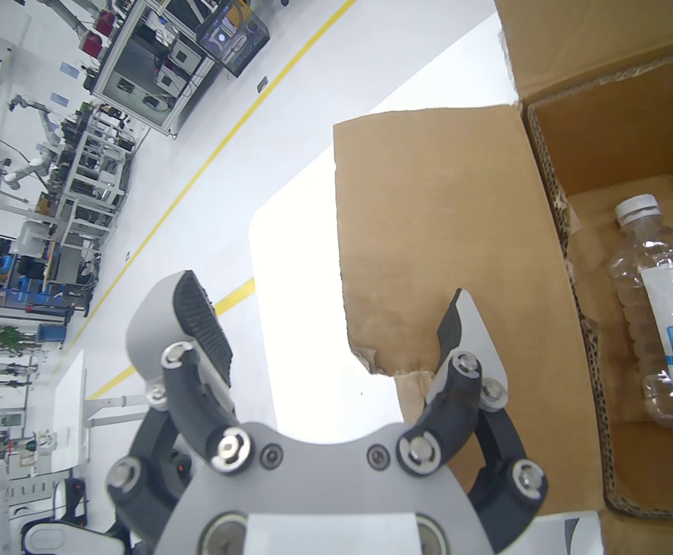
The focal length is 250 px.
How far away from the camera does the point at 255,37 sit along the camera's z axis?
2001mm

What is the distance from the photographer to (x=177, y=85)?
245.1cm

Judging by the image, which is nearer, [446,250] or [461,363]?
[461,363]

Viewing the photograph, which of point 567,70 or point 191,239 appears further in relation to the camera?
point 191,239

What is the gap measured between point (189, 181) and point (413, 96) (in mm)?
2546

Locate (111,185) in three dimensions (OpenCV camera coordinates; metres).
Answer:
(-3.193, -1.400, 3.548)

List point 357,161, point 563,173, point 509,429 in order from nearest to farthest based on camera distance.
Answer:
point 509,429 < point 357,161 < point 563,173

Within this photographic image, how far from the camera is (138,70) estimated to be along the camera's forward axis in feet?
7.791

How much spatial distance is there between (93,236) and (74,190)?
2.467 feet

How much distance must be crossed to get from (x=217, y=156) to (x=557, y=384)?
8.286 ft

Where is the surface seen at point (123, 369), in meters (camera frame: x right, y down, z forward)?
(-2.075, 0.918, 2.454)

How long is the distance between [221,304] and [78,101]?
5.401 metres

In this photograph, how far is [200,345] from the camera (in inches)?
3.60

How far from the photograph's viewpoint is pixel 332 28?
1549 millimetres

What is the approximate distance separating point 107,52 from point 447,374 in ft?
11.934

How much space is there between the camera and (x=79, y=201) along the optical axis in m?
3.462

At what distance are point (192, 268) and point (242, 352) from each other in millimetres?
935

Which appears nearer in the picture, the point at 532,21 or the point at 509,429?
the point at 509,429

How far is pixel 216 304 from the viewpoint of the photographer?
170.6 cm

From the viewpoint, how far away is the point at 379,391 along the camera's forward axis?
0.335 meters

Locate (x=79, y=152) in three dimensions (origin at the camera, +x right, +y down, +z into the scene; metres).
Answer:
(-3.620, -1.857, 3.390)

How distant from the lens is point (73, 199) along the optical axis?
342.4 cm

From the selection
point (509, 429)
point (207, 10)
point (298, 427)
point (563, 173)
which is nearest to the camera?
point (509, 429)
